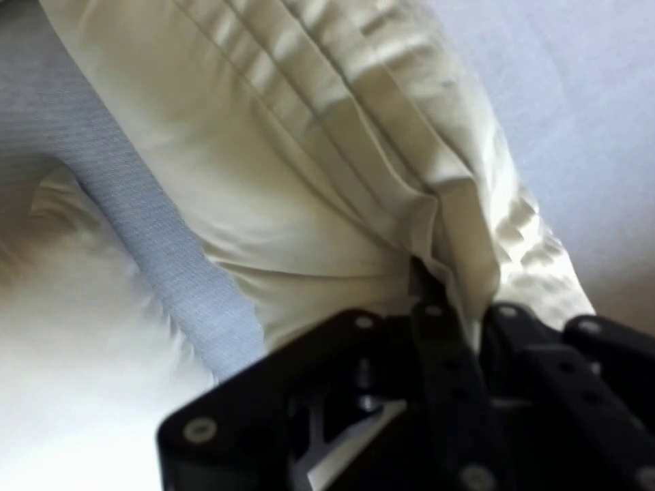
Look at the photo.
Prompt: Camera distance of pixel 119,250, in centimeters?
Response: 44.4 centimeters.

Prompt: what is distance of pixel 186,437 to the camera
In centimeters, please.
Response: 8.4 centimeters.

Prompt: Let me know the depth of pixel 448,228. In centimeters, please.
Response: 13.9 centimeters.

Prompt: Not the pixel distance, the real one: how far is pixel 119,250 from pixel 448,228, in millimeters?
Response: 374 millimeters.

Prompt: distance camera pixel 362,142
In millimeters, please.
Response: 150 millimeters.

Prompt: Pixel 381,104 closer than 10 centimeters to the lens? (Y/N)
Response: N.

